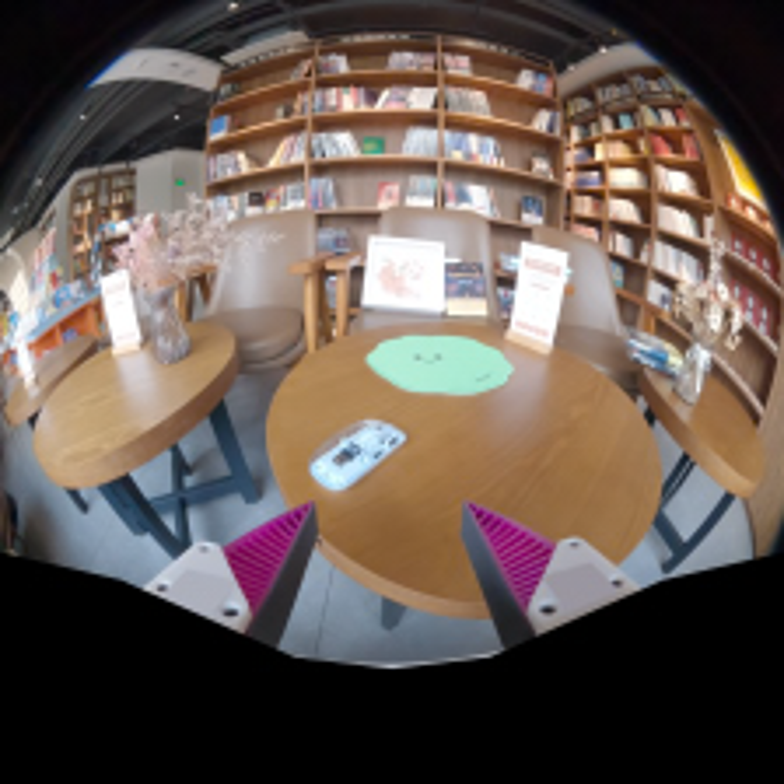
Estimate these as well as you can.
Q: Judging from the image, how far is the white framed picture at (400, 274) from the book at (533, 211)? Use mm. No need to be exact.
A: 1484
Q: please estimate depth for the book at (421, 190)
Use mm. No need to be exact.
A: 1689
